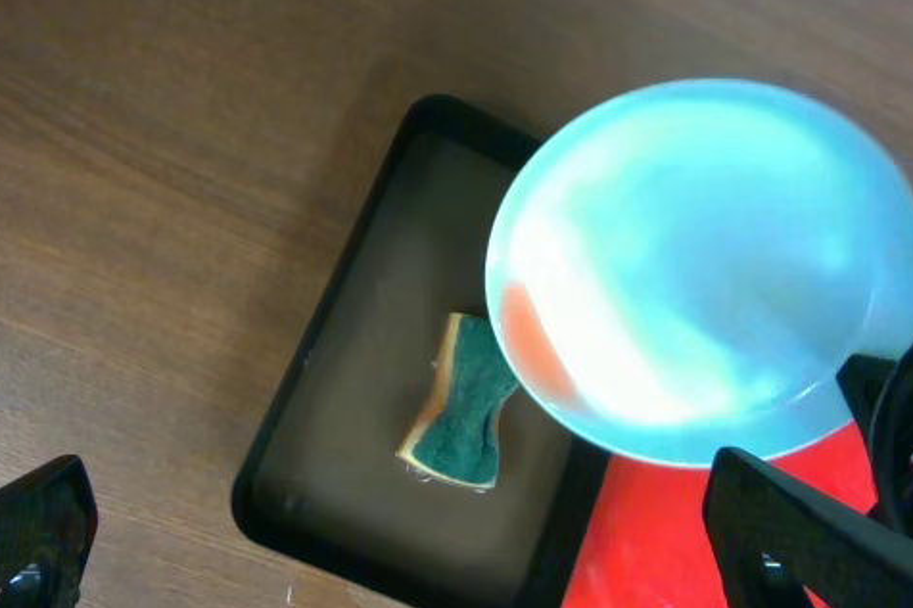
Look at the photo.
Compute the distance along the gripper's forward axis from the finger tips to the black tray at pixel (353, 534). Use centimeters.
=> 18.0cm
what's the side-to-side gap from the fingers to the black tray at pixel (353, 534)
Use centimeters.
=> left: 2.8cm
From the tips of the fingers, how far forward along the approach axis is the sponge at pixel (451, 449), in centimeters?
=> 19.8cm
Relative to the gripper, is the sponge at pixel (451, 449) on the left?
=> no
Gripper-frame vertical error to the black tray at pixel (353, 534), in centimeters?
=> down: 22.1cm
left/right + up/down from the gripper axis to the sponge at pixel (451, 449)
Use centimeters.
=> right: 2.7cm, down: 17.4cm
